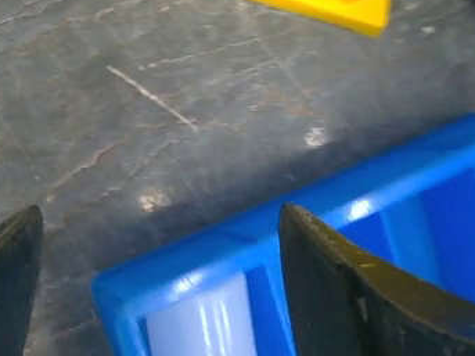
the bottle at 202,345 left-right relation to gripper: Right
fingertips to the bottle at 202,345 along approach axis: 2.0 cm
